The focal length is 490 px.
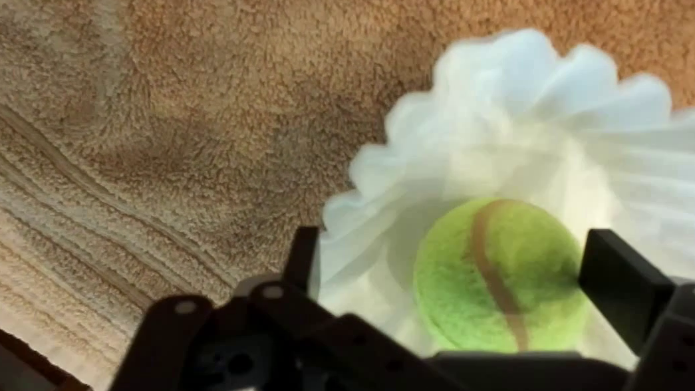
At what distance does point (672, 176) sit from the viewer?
6.27 inches

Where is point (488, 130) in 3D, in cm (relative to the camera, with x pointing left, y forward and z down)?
(-5.3, 18.3, -2.5)

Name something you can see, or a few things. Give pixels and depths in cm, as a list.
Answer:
- green ball [501,276]: 15.9 cm

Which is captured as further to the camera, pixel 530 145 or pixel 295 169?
pixel 295 169

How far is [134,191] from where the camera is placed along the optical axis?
0.726 feet

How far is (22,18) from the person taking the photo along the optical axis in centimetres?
20.8

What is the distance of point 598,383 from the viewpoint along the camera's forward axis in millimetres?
88

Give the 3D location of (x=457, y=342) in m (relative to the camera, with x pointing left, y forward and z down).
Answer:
(-0.037, 0.164, 0.049)

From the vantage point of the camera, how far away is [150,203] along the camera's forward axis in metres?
0.222

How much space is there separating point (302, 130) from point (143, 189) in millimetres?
78

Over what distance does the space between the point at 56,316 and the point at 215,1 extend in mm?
177

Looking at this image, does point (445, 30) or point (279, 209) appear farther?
point (279, 209)

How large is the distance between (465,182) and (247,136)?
9.4cm

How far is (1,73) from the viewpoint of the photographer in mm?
217

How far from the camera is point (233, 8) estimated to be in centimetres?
19.6

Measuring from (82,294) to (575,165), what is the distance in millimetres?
236

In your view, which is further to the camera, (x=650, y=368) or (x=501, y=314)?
(x=501, y=314)

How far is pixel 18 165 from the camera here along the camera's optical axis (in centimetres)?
22.5
